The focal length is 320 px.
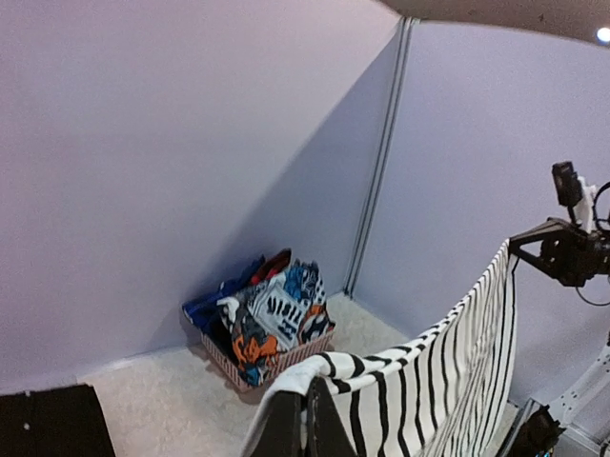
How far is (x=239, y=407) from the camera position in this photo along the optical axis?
1.992 feet

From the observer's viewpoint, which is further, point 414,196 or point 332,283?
point 332,283

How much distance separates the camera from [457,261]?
84.1cm

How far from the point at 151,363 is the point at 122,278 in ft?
0.746

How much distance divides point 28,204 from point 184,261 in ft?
1.175

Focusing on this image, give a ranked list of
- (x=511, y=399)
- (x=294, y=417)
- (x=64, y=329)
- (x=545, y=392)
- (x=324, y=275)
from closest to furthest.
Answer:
1. (x=294, y=417)
2. (x=64, y=329)
3. (x=545, y=392)
4. (x=511, y=399)
5. (x=324, y=275)

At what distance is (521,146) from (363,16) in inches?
21.04

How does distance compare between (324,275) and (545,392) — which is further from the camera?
(324,275)

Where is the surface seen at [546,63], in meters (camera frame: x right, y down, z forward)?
(0.595, -0.393, 0.569)

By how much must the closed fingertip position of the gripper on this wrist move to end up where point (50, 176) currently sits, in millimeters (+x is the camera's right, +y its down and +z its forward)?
(-433, -134, 344)

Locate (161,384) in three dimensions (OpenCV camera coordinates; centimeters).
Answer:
(-31.2, 35.5, 61.3)

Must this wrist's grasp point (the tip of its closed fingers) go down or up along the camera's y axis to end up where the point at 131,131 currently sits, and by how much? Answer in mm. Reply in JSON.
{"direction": "up", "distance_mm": 218}

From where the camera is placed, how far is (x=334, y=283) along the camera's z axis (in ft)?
3.622

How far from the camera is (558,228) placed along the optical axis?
0.308 m

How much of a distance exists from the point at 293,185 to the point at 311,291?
0.883 feet

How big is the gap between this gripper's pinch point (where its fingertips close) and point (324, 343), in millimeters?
740

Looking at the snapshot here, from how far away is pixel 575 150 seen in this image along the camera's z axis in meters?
0.559

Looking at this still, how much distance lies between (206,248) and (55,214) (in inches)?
13.44

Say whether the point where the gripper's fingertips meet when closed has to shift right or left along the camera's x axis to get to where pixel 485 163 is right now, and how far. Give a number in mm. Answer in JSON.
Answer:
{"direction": "right", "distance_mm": 478}

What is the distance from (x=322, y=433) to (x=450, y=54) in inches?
38.28

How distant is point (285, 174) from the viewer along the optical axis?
0.786 meters

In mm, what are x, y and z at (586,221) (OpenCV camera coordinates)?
(341, -3, 287)

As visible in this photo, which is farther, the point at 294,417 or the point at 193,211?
the point at 193,211

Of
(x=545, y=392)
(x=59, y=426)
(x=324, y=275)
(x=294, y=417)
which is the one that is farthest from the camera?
(x=324, y=275)

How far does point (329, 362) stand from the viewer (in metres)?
0.102

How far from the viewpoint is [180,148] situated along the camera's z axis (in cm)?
58.7

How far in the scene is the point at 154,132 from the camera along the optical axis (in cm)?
54.0
